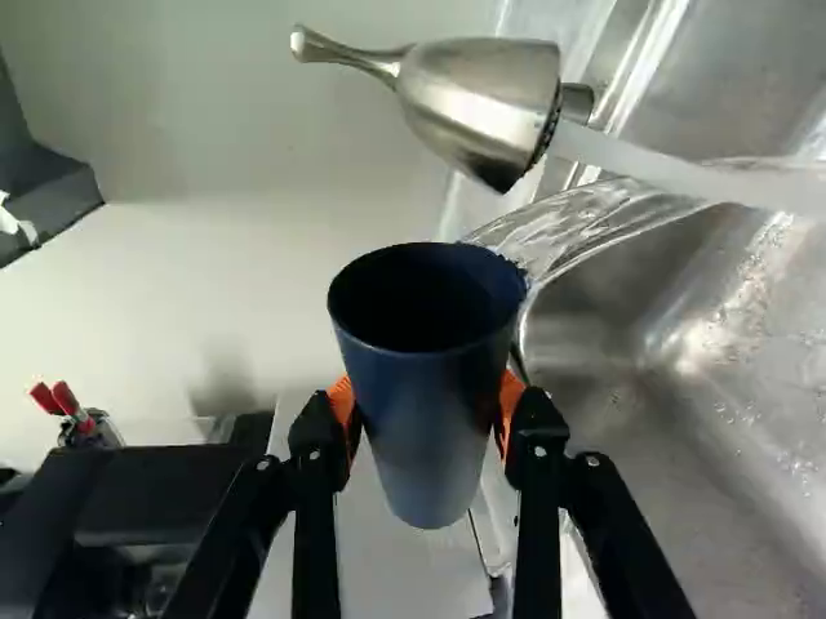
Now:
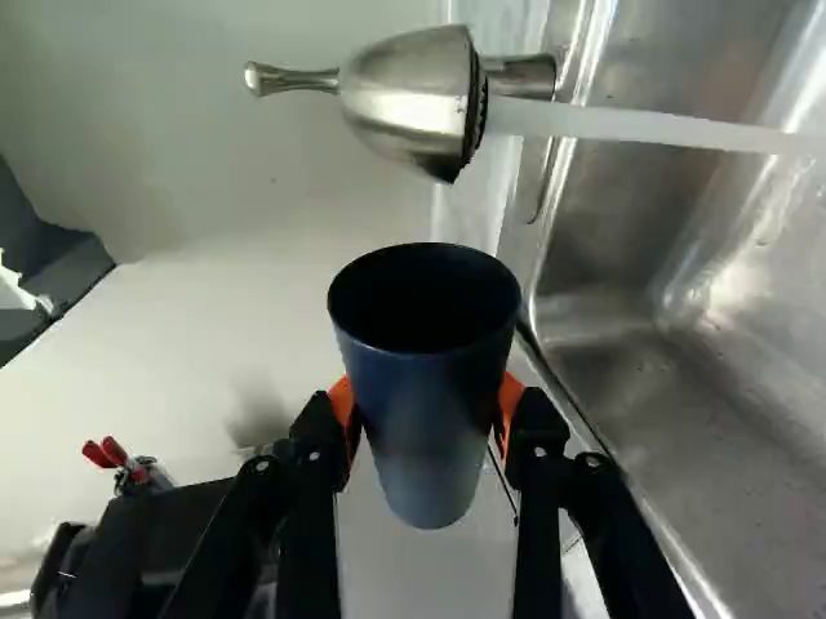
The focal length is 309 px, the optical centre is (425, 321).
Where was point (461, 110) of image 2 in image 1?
[538, 126]
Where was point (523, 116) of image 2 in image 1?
[582, 143]
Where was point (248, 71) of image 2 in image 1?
[295, 34]
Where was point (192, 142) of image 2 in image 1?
[214, 92]
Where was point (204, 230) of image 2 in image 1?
[207, 185]
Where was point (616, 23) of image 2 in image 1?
[657, 74]
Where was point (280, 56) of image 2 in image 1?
[324, 25]
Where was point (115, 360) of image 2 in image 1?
[82, 303]
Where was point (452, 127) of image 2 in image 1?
[523, 139]
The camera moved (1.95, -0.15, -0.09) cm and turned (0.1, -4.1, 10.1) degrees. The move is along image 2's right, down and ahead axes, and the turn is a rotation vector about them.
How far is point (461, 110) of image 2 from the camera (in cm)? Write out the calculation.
Match in image 1: (538, 126)
Lens distortion: small
With the camera's turn undone = (538, 126) rotated by (-0.1, 4.1, -10.1) degrees = (526, 103)
Shift in x = 526 - 461 = 65 px
Pixels from centre = 526 - 425 = 101 px
Depth = (focal length * move right - pixels from centre * move ahead) / shift = (309 * 1.95 - 101 * (-0.09)) / 65 = (602.55 - (-9.09)) / 65 = 611.64 / 65 = 9.4 cm
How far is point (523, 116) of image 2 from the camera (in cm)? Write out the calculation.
Match in image 1: (582, 143)
Lens distortion: small
With the camera's turn undone = (582, 143) rotated by (-0.1, 4.1, -10.1) degrees = (575, 110)
Shift in x = 575 - 523 = 52 px
Pixels from centre = 575 - 425 = 150 px
Depth = (focal length * move right - pixels from centre * move ahead) / shift = (309 * 1.95 - 150 * (-0.09)) / 52 = (602.55 - (-13.5)) / 52 = 616.05 / 52 = 11.8 cm
